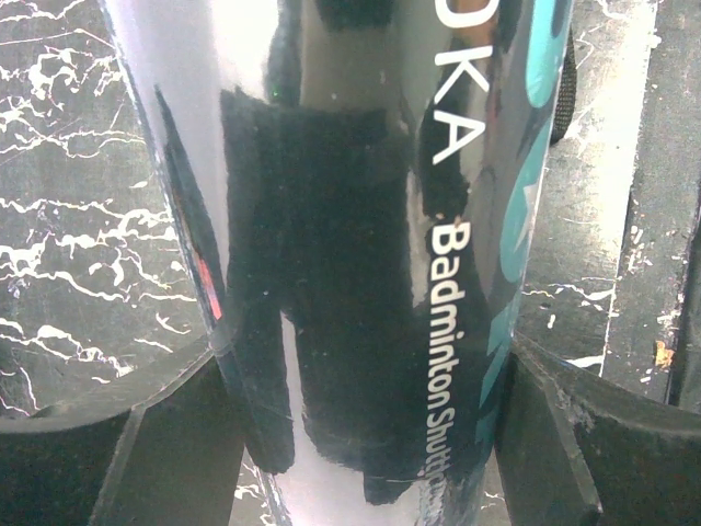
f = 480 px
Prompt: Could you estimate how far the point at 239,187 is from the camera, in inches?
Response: 2.6

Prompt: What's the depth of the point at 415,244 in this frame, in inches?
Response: 2.7

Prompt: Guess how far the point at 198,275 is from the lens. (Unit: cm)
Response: 8.2

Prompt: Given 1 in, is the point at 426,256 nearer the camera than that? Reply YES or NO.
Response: NO.

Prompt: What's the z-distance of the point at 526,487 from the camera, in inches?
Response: 2.3

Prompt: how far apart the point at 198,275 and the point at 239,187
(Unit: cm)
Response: 2.3

